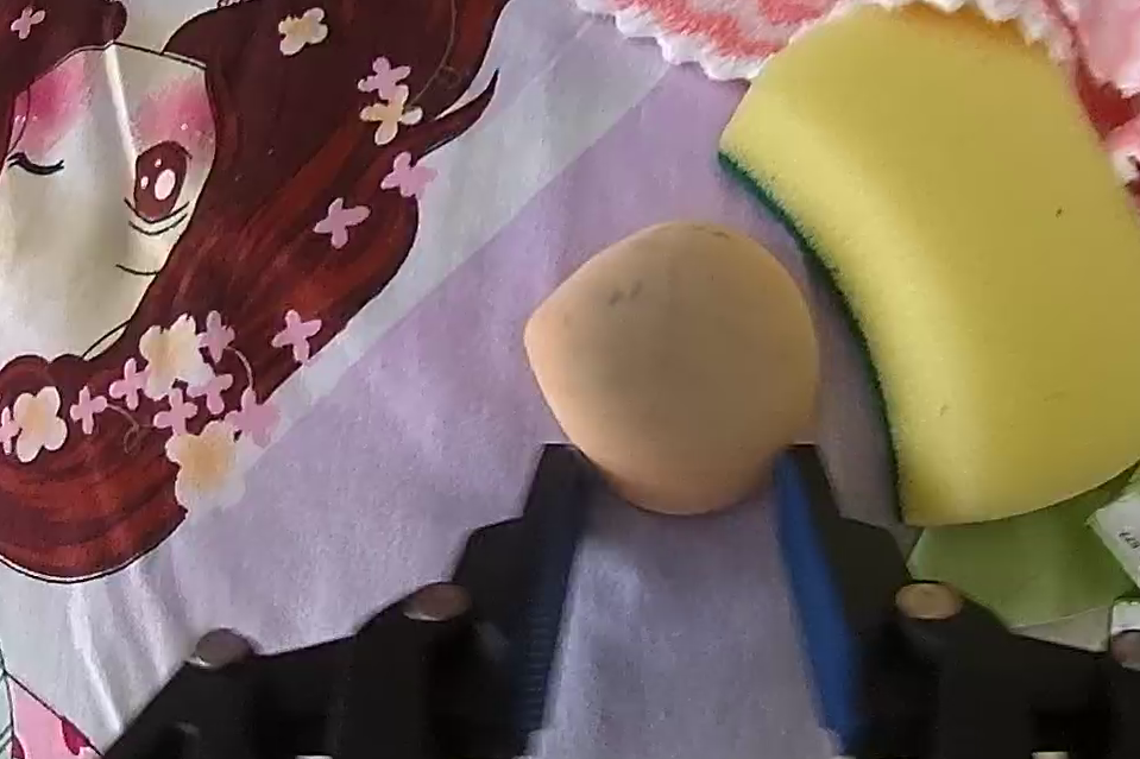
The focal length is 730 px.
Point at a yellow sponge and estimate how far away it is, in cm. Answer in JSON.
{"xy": [1034, 334], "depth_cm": 11.0}
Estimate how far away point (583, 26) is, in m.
0.154
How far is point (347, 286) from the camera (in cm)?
12.8
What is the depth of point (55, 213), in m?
0.122
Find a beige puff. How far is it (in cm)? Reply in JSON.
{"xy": [672, 355], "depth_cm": 11.6}
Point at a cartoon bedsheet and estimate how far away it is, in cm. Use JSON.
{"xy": [170, 174], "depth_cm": 13.0}
